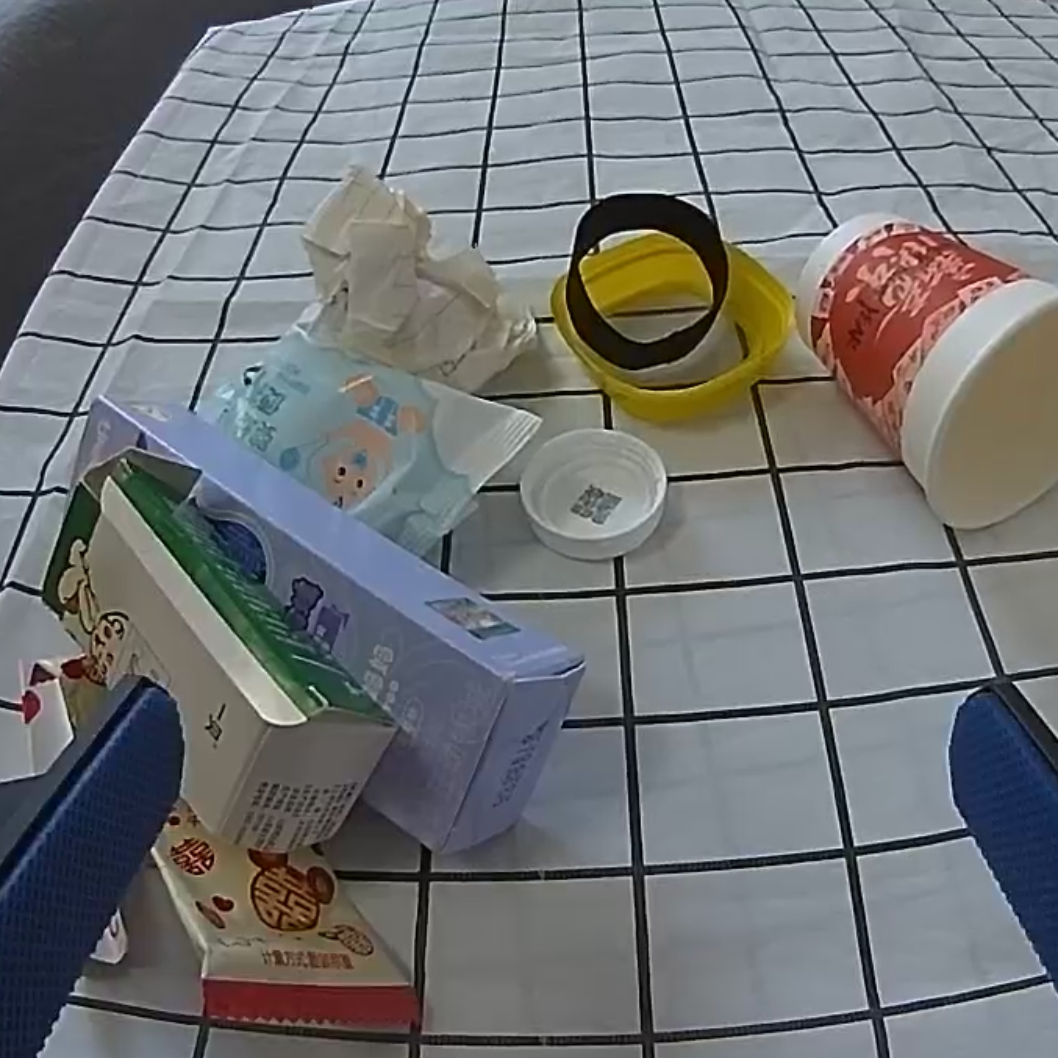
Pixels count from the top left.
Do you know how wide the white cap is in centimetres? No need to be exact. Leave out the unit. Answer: 4
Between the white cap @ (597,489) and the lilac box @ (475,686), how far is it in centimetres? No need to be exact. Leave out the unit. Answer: 11
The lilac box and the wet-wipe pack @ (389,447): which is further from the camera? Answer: wet-wipe pack
